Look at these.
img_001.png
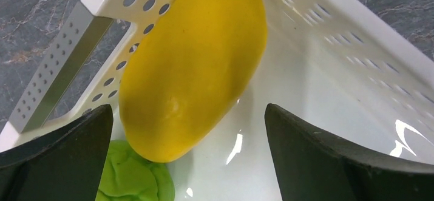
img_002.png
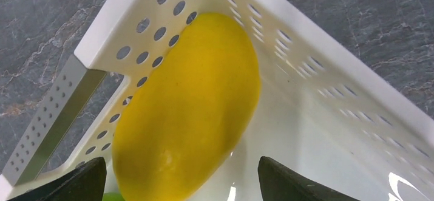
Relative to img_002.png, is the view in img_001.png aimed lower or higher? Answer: Lower.
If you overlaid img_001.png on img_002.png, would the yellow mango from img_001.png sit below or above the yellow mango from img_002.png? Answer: Above.
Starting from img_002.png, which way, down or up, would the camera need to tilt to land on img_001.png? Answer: Down.
